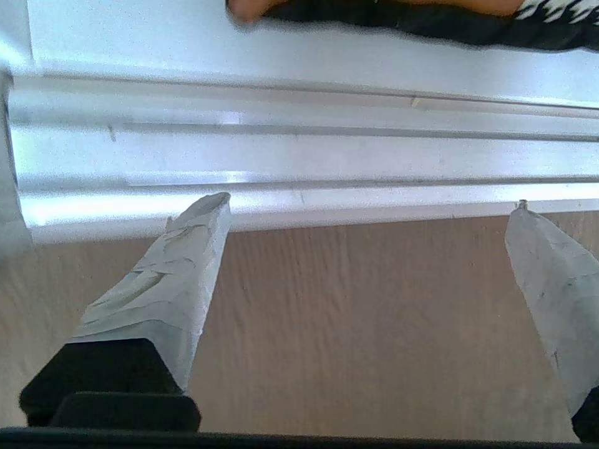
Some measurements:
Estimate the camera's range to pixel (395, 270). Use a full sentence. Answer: The distance from the camera to pixel (395, 270) comes out to 410 mm.
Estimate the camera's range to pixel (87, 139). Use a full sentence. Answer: The distance from the camera to pixel (87, 139) comes out to 262 mm.
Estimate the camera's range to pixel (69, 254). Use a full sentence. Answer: The distance from the camera to pixel (69, 254) comes out to 328 mm.
